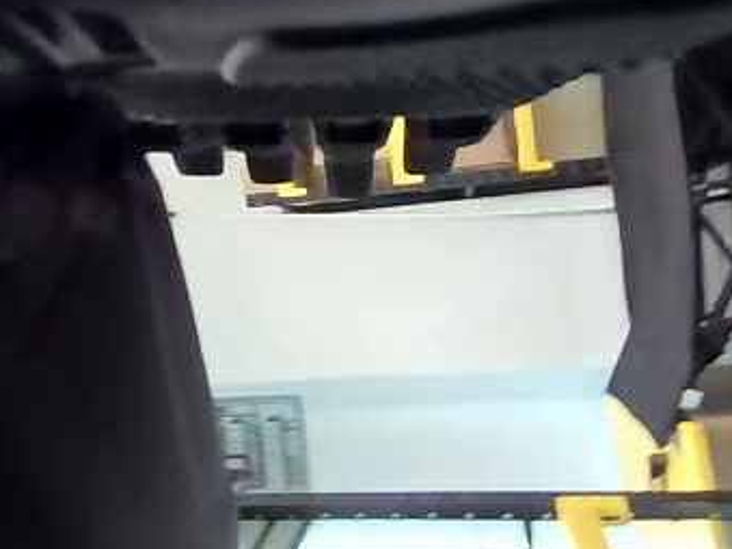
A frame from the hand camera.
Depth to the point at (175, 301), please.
68 millimeters
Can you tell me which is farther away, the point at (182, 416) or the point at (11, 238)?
the point at (182, 416)
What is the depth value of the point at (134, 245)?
60 millimeters
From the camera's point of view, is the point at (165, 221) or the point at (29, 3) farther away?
the point at (165, 221)
